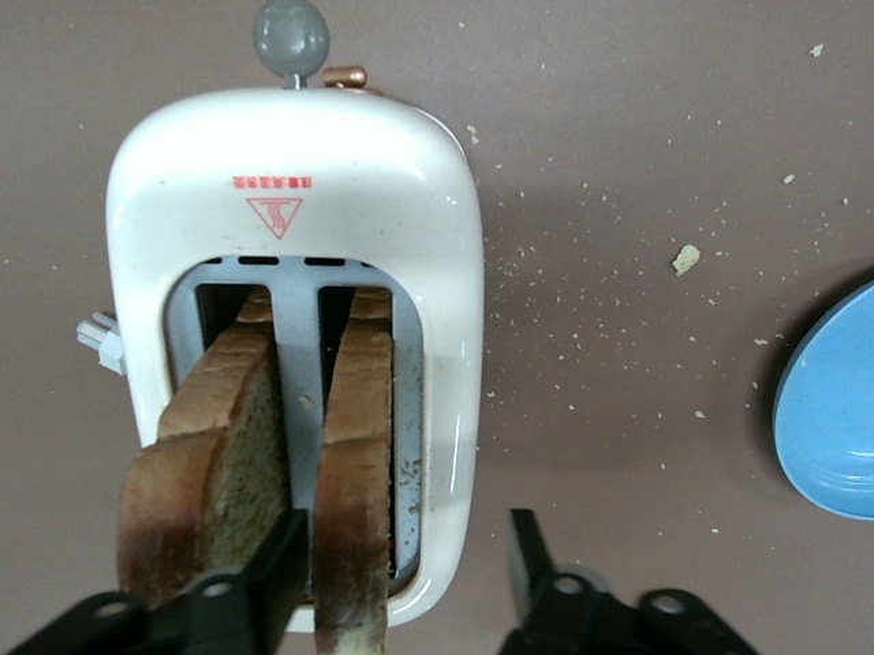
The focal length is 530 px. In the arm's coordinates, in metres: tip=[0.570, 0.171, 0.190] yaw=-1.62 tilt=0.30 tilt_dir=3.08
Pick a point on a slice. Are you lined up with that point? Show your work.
Slice: at (350, 515)
Spot straight below the gripper: (414, 461)
Error right in the picture ≈ -0.012 m
Error up in the picture ≈ 0.030 m, after correcting for the viewing angle (in raw pixels, the point is below the landing spot)
Picture right, in the arm's axes = (cos(yaw), sin(yaw)) = (cos(-1.62), sin(-1.62)) = (-0.049, -0.999)
Picture up, in the arm's axes = (-sin(yaw), cos(yaw)) = (0.999, -0.049)
Move = error right * picture right + error up * picture up = -0.012 * (-0.049, -0.999) + 0.030 * (0.999, -0.049) = (0.031, 0.011) m
Goal = tip + move = (0.570, 0.171) + (0.031, 0.011) = (0.601, 0.182) m
Length of the move = sqrt(0.031^2 + 0.011^2) = 0.033 m
Lined up (within 0.02 m)? 0.033 >= 0.02, so no
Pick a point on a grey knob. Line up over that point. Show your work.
Grey knob: at (290, 34)
Spot straight below the gripper: (414, 461)
Error right in the picture ≈ -0.035 m
Error up in the picture ≈ 0.145 m
Picture right, in the arm's axes = (cos(yaw), sin(yaw)) = (cos(-1.62), sin(-1.62)) = (-0.049, -0.999)
Picture up, in the arm's axes = (-sin(yaw), cos(yaw)) = (0.999, -0.049)
Move = error right * picture right + error up * picture up = -0.035 * (-0.049, -0.999) + 0.145 * (0.999, -0.049) = (0.147, 0.028) m
Goal = tip + move = (0.570, 0.171) + (0.147, 0.028) = (0.717, 0.199) m
Length of the move = sqrt(0.147^2 + 0.028^2) = 0.150 m
Lined up before moving (within 0.02 m)? 0.150 >= 0.02, so no
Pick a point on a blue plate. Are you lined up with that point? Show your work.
Blue plate: at (824, 410)
Spot straight below the gripper: (414, 461)
Error right in the picture ≈ 0.280 m
Error up in the picture ≈ -0.075 m, after correcting for the viewing angle (in raw pixels, the point is above the landing spot)
Picture right, in the arm's axes = (cos(yaw), sin(yaw)) = (cos(-1.62), sin(-1.62)) = (-0.049, -0.999)
Picture up, in the arm's axes = (-sin(yaw), cos(yaw)) = (0.999, -0.049)
Move = error right * picture right + error up * picture up = 0.280 * (-0.049, -0.999) + (-0.075) * (0.999, -0.049) = (-0.089, -0.276) m
Goal = tip + move = (0.570, 0.171) + (-0.089, -0.276) = (0.481, -0.105) m
Length of the move = sqrt((-0.089)^2 + (-0.276)^2) = 0.290 m
Lined up (within 0.02 m)? 0.290 >= 0.02, so no
